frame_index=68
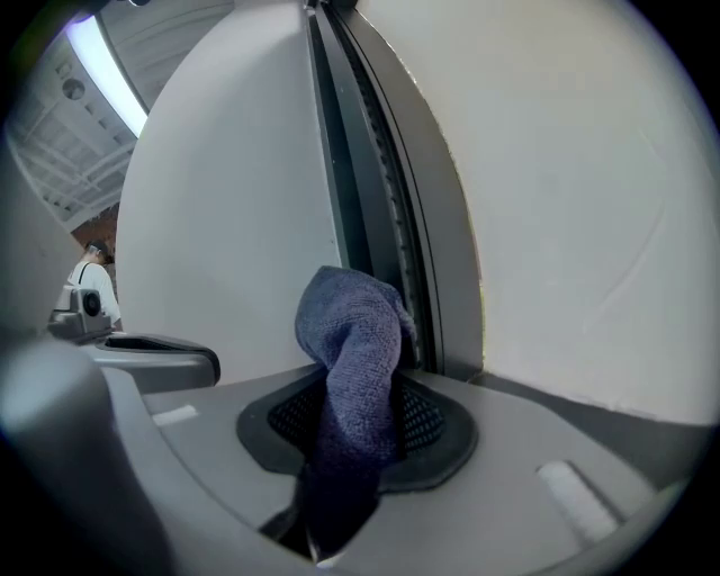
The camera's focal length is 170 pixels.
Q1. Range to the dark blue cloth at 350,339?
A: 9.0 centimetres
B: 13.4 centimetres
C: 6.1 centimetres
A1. A

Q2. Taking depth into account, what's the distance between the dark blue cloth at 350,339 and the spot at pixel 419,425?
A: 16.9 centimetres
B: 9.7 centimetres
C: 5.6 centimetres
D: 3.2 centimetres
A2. C

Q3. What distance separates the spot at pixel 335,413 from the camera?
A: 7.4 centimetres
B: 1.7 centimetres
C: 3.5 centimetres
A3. A

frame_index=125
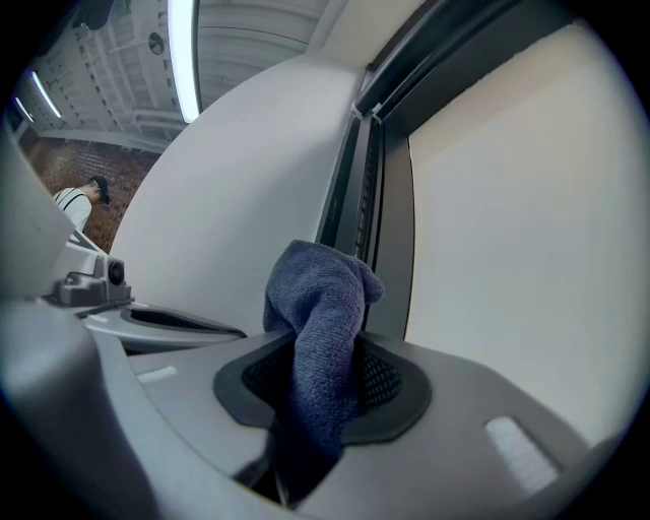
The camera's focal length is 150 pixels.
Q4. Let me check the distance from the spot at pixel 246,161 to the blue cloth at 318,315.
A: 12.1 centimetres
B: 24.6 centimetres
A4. B

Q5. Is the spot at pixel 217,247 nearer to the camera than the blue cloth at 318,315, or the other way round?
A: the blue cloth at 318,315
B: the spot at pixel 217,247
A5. A

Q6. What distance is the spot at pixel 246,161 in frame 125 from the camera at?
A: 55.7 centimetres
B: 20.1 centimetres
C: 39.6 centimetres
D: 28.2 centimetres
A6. B

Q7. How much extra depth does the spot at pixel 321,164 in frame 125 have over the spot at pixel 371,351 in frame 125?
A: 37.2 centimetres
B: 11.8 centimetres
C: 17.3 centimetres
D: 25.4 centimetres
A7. C

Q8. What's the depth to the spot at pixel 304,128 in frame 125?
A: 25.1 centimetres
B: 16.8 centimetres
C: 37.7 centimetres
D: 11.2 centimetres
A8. A

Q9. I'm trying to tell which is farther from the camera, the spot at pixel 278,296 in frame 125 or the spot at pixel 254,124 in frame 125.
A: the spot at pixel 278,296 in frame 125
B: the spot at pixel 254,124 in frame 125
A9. B

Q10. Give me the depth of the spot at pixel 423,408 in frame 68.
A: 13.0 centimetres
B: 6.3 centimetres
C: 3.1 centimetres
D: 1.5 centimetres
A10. B

